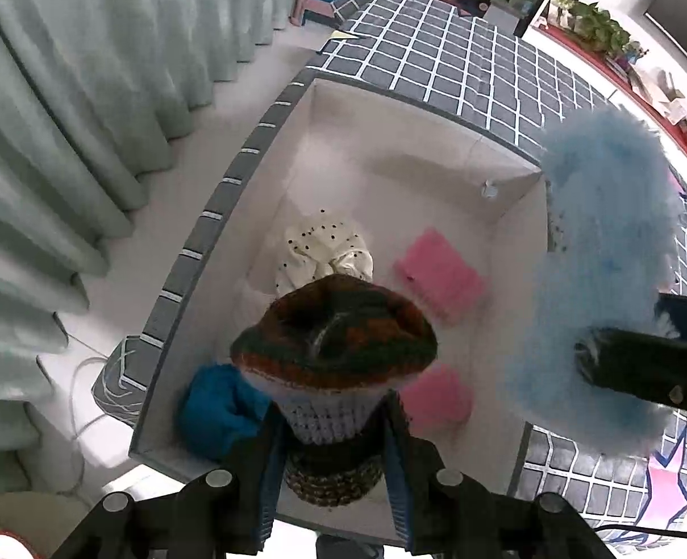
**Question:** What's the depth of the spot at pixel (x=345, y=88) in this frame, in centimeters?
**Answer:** 24.1cm

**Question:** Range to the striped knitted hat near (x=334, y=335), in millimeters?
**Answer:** 94mm

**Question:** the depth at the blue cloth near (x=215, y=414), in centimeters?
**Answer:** 17.9cm

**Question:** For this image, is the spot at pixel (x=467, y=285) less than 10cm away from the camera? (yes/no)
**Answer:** No

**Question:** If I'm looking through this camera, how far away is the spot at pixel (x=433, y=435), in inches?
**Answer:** 9.3in

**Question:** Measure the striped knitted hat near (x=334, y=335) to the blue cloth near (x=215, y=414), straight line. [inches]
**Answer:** 5.0in

